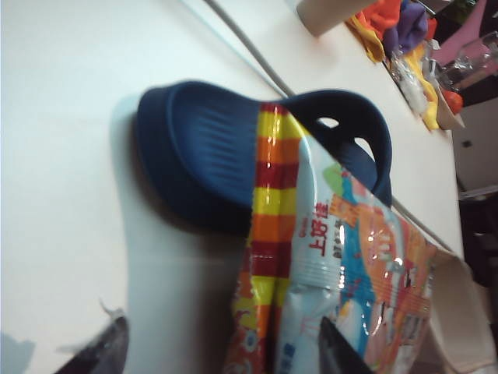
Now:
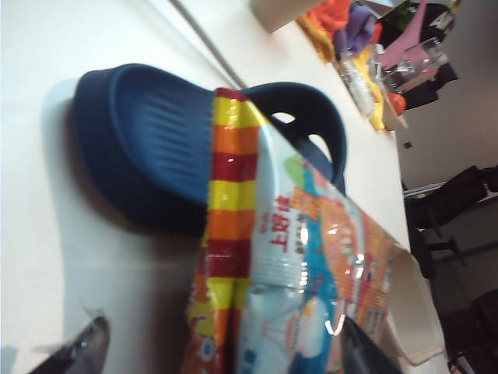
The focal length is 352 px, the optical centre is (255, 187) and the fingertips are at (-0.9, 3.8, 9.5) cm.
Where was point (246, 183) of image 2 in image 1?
[287, 190]
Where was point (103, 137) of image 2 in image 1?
[161, 147]
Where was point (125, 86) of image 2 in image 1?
[181, 101]
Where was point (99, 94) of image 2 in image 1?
[158, 108]
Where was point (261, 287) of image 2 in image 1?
[300, 287]
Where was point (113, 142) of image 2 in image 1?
[170, 151]
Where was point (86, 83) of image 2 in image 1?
[147, 99]
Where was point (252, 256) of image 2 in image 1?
[292, 258]
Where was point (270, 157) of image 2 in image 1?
[310, 167]
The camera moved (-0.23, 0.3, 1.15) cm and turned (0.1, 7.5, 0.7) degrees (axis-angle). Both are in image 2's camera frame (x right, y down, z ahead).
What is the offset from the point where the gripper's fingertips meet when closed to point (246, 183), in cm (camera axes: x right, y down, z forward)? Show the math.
Same point in image 1: (287, 190)
Lens distortion: small
With the camera's turn undone = (287, 190) rotated by (-0.1, -7.5, -0.7) degrees = (241, 190)
Shift in y = 190 - 183 = 7 px, too small to triangulate
Depth by eye ≈ 13.4 cm
Right of the camera = (x - centre x) * depth / focal length = (246 - 255) * 13.4 / 352 = -0.3 cm
Down from the camera = (y - centre y) * depth / focal length = (183 - 187) * 13.4 / 352 = -0.2 cm
Offset = (right, down, depth) - fingertips = (-0.3, -0.2, 13.4) - (-0.9, 3.8, 9.5) = (0.6, -4.0, 3.9) cm
Is that point where the fingertips would close? no
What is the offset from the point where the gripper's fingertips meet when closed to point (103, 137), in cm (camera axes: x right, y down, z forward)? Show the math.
Same point in image 1: (161, 147)
Lens distortion: small
With the camera's turn undone = (161, 147) rotated by (-0.1, -7.5, -0.7) degrees = (109, 147)
Shift in y = 147 - 137 = 10 px
Pixels from centre = 147 - 187 = -40 px
Depth = (focal length * move down - pixels from centre * move ahead) / shift = (352 * 0.3 - (-40) * 1.15) / 10 = (105.6 - (-46)) / 10 = 151.6 / 10 = 15.2 cm
Right of the camera = (x - centre x) * depth / focal length = (103 - 255) * 15.2 / 352 = -6.6 cm
Down from the camera = (y - centre y) * depth / focal length = (137 - 187) * 15.2 / 352 = -2.2 cm
Offset = (right, down, depth) - fingertips = (-6.6, -2.2, 15.2) - (-0.9, 3.8, 9.5) = (-5.7, -6.0, 5.7) cm
Is that point where the fingertips would close? no
